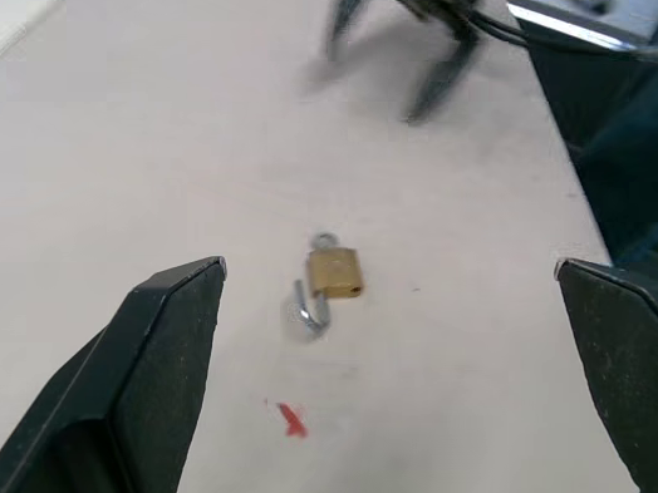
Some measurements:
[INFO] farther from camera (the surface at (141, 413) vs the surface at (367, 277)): the surface at (367, 277)
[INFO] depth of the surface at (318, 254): 9 inches
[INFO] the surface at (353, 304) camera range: 9 inches
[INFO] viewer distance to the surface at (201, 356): 4 inches
